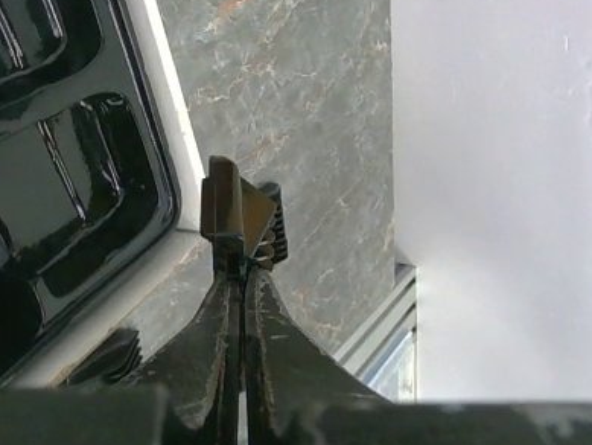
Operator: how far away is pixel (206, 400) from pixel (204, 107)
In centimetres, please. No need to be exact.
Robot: 26
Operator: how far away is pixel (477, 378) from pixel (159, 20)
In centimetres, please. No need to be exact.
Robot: 56
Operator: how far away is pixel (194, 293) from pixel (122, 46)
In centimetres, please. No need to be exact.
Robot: 17
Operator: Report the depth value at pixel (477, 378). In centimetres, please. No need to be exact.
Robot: 65
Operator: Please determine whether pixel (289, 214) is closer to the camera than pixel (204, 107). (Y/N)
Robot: N
